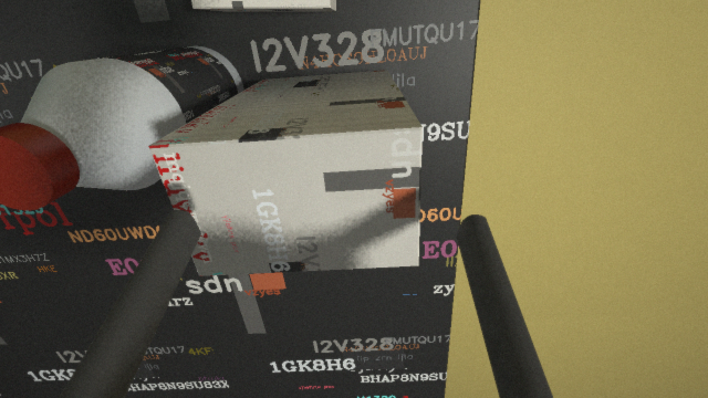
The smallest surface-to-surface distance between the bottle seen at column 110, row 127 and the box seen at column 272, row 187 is 17 mm.
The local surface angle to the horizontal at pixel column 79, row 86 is 60°.
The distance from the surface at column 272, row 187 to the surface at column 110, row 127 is 79 mm.
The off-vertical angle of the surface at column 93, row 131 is 30°.
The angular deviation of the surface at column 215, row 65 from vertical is 0°.
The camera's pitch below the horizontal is 62°.
